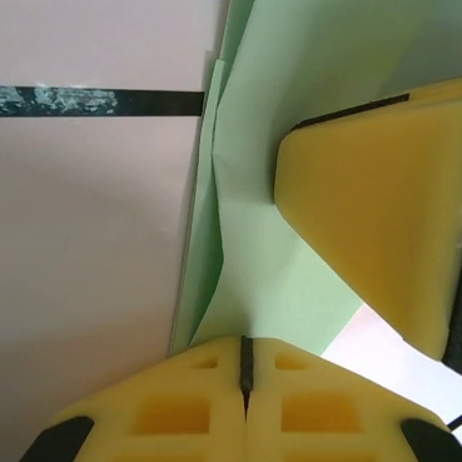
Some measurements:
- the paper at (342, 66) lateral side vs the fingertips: Right.
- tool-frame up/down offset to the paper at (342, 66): Up: 4.9 centimeters.
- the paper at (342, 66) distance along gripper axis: 3.1 centimeters.
